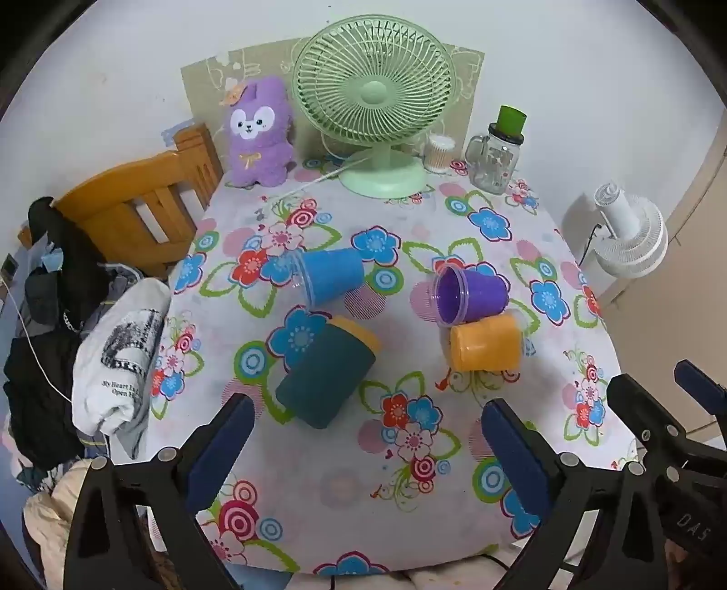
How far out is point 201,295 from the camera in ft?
1.236

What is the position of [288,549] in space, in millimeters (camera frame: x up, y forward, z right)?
(-259, 220, -86)

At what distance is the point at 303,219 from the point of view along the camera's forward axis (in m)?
0.456

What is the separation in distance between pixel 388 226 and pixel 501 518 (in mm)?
463

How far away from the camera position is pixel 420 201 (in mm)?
487

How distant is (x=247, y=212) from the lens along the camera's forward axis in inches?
18.45

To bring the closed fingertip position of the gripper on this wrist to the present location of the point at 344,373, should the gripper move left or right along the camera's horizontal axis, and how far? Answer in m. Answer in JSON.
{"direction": "left", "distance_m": 0.022}

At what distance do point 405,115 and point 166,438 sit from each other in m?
0.539

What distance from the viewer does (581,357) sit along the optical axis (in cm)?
33.8

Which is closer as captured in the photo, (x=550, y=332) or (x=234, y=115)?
(x=550, y=332)

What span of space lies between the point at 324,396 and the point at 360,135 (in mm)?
363

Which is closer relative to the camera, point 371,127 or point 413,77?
point 413,77

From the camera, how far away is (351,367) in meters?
0.281

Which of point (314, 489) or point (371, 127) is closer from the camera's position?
point (314, 489)

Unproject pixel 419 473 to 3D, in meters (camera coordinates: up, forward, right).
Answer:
(-0.175, 0.271, 0.059)

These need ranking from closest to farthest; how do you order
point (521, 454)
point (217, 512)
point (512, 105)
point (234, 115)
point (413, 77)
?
point (521, 454), point (217, 512), point (413, 77), point (234, 115), point (512, 105)

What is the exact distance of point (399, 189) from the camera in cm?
48.6

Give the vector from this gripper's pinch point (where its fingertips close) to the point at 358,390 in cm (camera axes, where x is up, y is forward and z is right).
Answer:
(-5.3, 18.7, -0.8)

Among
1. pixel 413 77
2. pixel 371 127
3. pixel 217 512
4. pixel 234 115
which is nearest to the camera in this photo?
pixel 217 512

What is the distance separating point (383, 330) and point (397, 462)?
165 mm

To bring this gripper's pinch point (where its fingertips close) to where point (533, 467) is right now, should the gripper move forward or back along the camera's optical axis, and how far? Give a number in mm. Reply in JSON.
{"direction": "back", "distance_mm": 64}

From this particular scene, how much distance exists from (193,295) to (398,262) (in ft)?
1.060

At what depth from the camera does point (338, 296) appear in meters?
0.379

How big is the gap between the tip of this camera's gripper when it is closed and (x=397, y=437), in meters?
0.194

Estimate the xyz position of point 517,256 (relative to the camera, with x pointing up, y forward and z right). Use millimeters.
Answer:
(104, 429, 264)

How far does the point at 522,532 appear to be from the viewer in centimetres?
22.4

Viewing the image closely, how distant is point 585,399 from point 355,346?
1.148 feet
